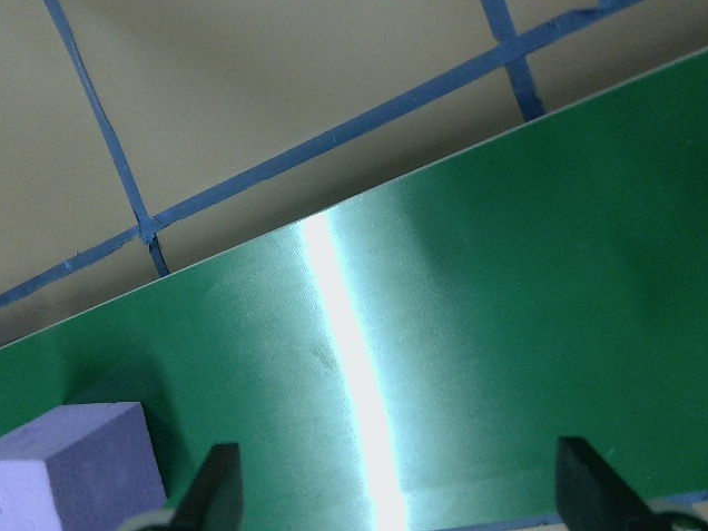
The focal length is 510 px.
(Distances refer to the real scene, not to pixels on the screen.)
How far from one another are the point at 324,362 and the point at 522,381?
0.09 meters

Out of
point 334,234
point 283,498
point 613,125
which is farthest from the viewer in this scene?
point 283,498

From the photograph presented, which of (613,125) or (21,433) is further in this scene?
(21,433)

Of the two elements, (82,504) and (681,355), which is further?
(82,504)

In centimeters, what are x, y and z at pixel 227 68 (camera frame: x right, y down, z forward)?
(-7.2, -11.3, 29.4)

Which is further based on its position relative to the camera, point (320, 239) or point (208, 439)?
point (208, 439)

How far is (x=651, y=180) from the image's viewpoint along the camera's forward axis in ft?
0.58

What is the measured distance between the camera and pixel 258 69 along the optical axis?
0.29 metres

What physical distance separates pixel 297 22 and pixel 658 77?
0.18m

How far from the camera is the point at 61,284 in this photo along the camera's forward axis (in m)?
0.37

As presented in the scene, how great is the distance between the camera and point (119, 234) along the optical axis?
0.34m

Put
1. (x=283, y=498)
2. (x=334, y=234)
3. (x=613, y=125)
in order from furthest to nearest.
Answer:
1. (x=283, y=498)
2. (x=334, y=234)
3. (x=613, y=125)

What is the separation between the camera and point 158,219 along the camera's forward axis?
0.33 metres

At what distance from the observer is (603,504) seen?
116mm

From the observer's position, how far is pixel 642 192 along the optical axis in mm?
179

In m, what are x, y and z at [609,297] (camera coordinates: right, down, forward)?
(0.094, 0.012, 0.189)

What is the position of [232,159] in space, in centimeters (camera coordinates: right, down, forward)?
(-7.2, -6.2, 30.4)

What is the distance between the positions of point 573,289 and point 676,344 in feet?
0.13

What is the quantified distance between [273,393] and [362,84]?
0.538 feet

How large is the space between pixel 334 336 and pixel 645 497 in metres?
0.14

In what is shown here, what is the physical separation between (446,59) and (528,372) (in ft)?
0.51

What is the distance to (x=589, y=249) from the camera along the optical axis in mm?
189

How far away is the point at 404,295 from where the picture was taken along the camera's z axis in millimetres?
215
